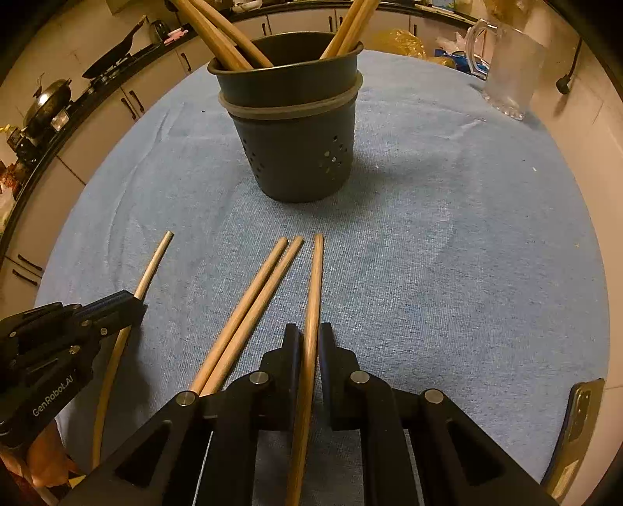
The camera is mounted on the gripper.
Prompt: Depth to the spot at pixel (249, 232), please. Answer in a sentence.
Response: The depth is 14.3 cm.

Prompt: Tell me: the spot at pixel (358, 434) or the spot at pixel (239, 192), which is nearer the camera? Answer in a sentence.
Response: The spot at pixel (358, 434) is nearer.

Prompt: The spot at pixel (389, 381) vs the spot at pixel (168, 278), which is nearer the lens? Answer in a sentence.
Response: The spot at pixel (389, 381) is closer to the camera.

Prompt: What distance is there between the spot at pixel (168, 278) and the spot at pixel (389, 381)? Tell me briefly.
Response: About 14.4 cm, straight-line.

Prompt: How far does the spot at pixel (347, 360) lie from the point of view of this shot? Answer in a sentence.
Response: I'd estimate 9.1 cm.

